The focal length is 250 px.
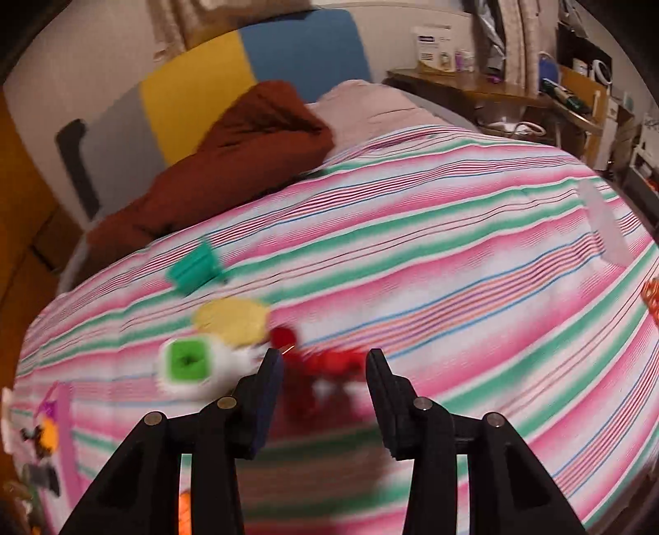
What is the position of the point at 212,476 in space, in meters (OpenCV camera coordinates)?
(-0.027, 0.046, 0.044)

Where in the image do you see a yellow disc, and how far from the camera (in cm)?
(232, 319), 19.5 cm

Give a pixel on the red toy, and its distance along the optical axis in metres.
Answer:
[329, 364], 0.151 metres

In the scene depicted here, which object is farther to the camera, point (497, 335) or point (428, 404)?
point (497, 335)

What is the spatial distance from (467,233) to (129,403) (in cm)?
39.2

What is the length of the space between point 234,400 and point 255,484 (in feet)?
0.387

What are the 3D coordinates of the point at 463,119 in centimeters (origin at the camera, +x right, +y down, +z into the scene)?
(31.2, -37.5, 41.2)

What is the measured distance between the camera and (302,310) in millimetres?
215

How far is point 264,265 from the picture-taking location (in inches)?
10.03

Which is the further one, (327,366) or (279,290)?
(279,290)

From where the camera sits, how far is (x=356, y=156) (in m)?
0.348

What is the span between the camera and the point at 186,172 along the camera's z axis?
0.356 meters

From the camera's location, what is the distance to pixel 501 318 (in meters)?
0.169

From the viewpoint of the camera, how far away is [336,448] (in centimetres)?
14.4

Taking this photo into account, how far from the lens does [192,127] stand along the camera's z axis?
627mm

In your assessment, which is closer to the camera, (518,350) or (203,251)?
(518,350)

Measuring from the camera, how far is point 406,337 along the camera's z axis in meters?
0.182

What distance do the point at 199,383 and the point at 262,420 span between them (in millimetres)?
104

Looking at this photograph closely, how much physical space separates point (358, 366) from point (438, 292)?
0.317ft

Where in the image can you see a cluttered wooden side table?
(473, 88)
